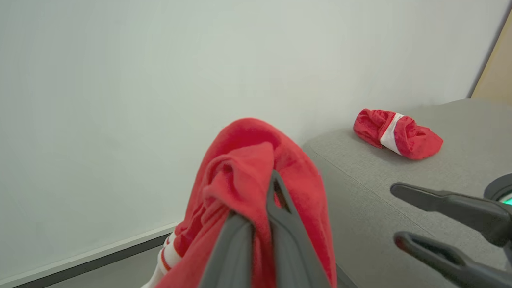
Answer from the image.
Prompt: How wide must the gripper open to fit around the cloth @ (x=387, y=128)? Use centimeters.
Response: approx. 8.7 cm

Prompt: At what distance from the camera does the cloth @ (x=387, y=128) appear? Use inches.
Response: approx. 21.9 in

